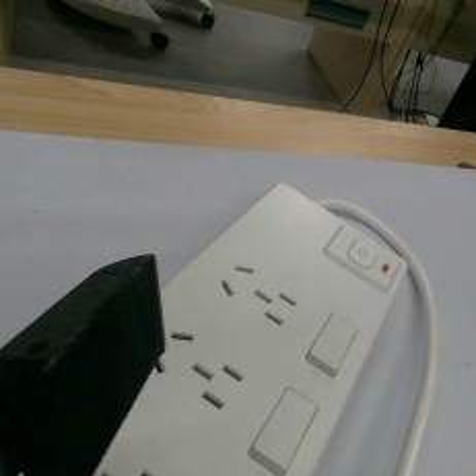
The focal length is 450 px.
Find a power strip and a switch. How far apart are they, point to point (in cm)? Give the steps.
Power strip: at (277, 303), depth ~ 19.2 cm
Switch: at (273, 448), depth ~ 14.9 cm
Offset across the image ~ 4.3 cm
Depth offset = 19.2 - 14.9 = 4.3 cm
Straight-line distance = sqrt(offset across the image**2 + depth offset**2) = sqrt(4.3**2 + 4.3**2) = 6.1 cm
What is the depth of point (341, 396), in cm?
17.3
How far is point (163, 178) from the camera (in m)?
0.254
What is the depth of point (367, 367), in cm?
21.8
